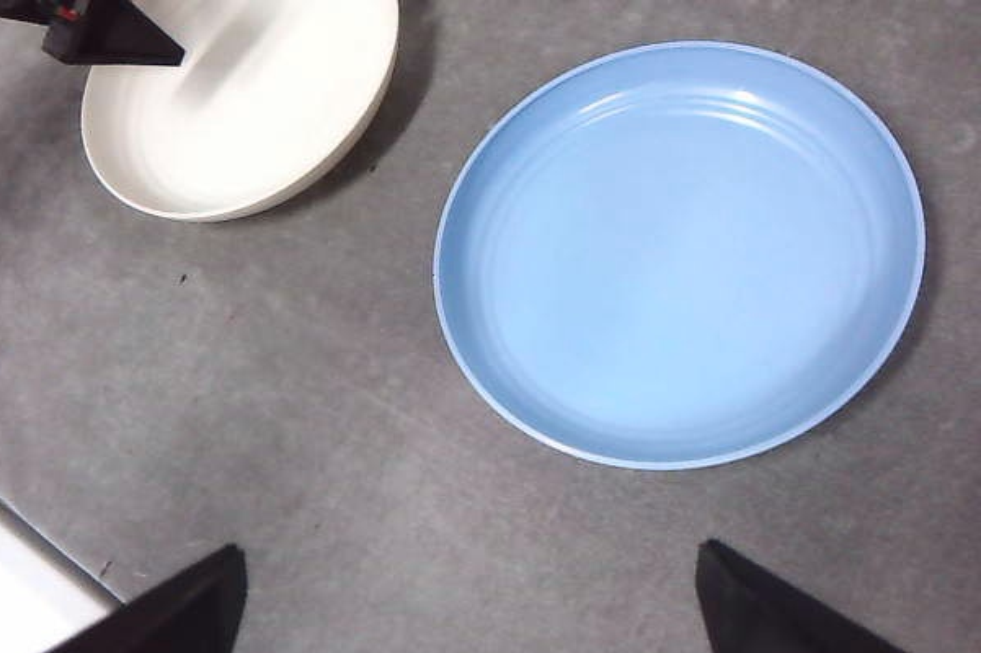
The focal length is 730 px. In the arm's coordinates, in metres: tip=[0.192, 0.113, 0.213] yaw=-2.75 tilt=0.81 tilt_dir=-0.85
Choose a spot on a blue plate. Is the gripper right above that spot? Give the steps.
Blue plate: at (679, 245)
Going straight down, the gripper lands at: (623, 641)
Gap right in the picture ≈ 0.038 m
Gap up in the picture ≈ 0.167 m
Picture right, in the arm's axes = (cos(yaw), sin(yaw)) = (cos(-2.75), sin(-2.75)) = (-0.924, -0.382)
Picture up, in the arm's axes = (-sin(yaw), cos(yaw)) = (0.382, -0.924)
Move = gap right · picture right + gap up · picture up = 0.038 · (-0.924, -0.382) + 0.167 · (0.382, -0.924) = (0.029, -0.169) m
New position = tip + move = (0.192, 0.113) + (0.029, -0.169) = (0.221, -0.056) m
Length of the move = √(0.029² + (-0.169)²) = 0.171 m
Lined up (within 0.02 m)? 0.171 ≥ 0.02, so no
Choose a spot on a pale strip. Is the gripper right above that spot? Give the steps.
Pale strip: at (2, 588)
Going straight down, the gripper lands at: (623, 641)
Gap right in the picture ≈ -0.309 m
Gap up in the picture ≈ 0.027 m
Picture right, in the arm's axes = (cos(yaw), sin(yaw)) = (cos(-2.75), sin(-2.75)) = (-0.924, -0.382)
Picture up, in the arm's axes = (-sin(yaw), cos(yaw)) = (0.382, -0.924)
Move = gap right · picture right + gap up · picture up = -0.309 · (-0.924, -0.382) + 0.027 · (0.382, -0.924) = (0.296, 0.093) m
New position = tip + move = (0.192, 0.113) + (0.296, 0.093) = (0.488, 0.206) m
Length of the move = √(0.296² + 0.093²) = 0.310 m
Lined up (within 0.02 m)? 0.310 ≥ 0.02, so no
